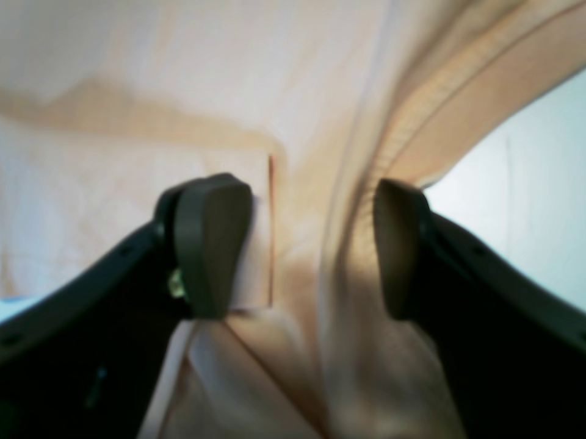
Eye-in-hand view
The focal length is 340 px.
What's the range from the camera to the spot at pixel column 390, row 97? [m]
0.112 meters

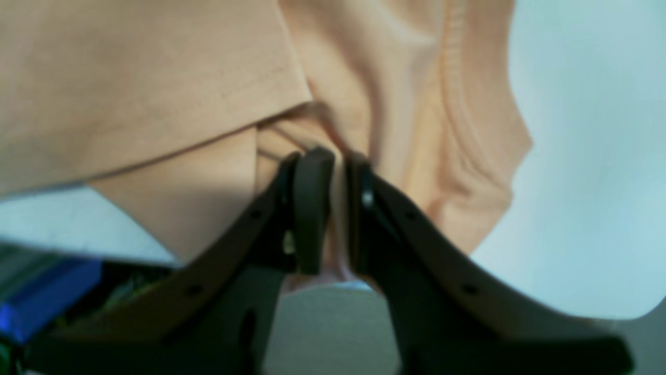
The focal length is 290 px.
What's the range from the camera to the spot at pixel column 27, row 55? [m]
0.108 meters

